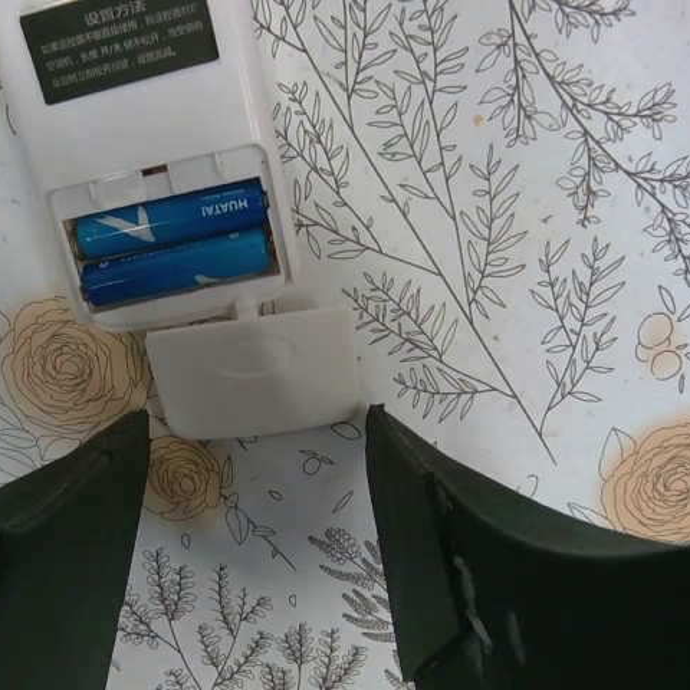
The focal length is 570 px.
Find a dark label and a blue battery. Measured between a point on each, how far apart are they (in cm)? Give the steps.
Dark label: pixel (91, 46), depth: about 11.2 cm
Blue battery: pixel (201, 214), depth: about 12.4 cm
Gap in the image plane: about 3.7 cm
Depth gap = 12.4 - 11.2 = 1.2 cm
Straight-line distance = sqrt(gap in the image plane^2 + depth gap^2) = sqrt(3.7^2 + 1.2^2) = 3.9 cm
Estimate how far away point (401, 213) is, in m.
0.138
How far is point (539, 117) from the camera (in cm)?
13.2
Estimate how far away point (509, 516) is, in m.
0.080
